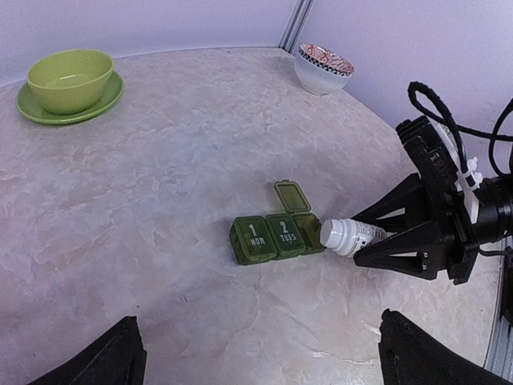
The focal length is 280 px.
Q1. The matching plate at (x=30, y=108) relative to the end effector axis, up/down, as seen from the wrist camera? In cm, please.
A1. Up: 6.6 cm.

Q2. lateral offset of the matching plate at (x=30, y=108) from the gripper fingers? In cm, please.
A2. Left: 27.7 cm.

Q3. How far away from the viewer does the matching plate at (x=30, y=108) sit? In cm, please.
A3. 25.7 cm.

Q4. would 5 cm of forward travel leave the gripper short of the white bottle at (x=345, y=236)
Reply YES or NO.
A4. YES.

Q5. L/R offset to the white bottle at (x=345, y=236) from the tips? In cm, please.
A5. Right: 7.3 cm.

